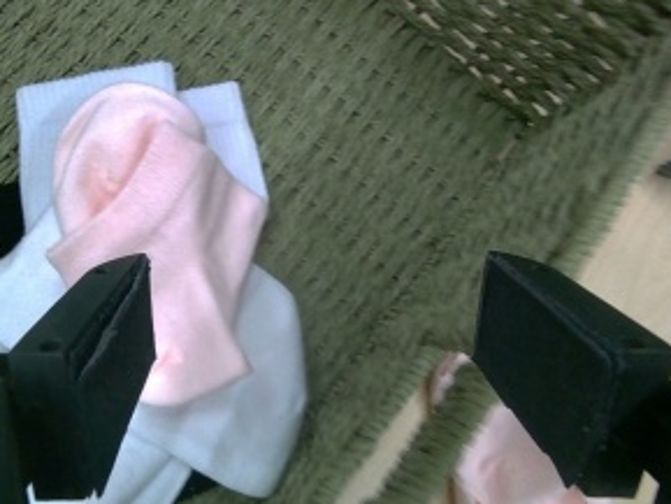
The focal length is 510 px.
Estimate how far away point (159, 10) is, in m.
0.244
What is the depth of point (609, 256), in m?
0.265
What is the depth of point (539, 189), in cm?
18.4
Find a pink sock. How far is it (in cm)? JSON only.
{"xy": [152, 200], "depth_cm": 17.5}
